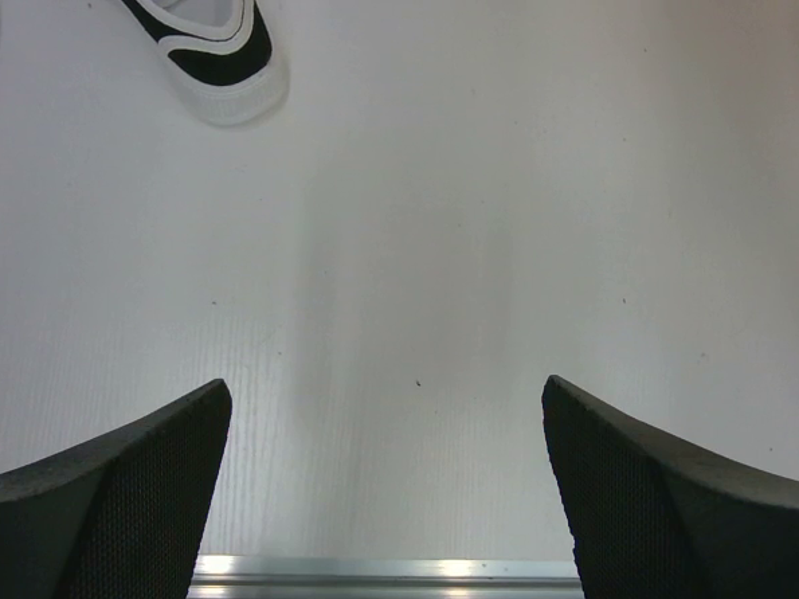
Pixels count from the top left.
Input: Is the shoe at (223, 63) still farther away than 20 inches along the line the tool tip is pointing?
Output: no
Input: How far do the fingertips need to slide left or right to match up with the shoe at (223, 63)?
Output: 4.0 inches to the left
